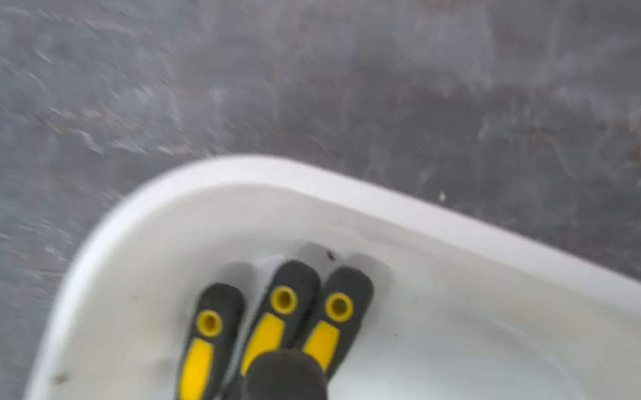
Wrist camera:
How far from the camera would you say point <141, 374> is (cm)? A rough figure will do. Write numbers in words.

Thirteen centimetres.

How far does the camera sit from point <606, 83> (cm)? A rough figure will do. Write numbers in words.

Sixteen centimetres.

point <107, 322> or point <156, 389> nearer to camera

Point <107, 322>.

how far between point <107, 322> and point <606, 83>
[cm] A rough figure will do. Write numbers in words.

Sixteen centimetres.

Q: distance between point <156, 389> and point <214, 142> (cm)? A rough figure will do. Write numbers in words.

Eight centimetres.

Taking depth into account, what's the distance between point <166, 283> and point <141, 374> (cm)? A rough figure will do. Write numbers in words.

Three centimetres.

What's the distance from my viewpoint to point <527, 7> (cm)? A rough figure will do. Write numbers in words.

Sixteen centimetres.

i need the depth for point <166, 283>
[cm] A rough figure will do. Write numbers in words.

Thirteen centimetres.

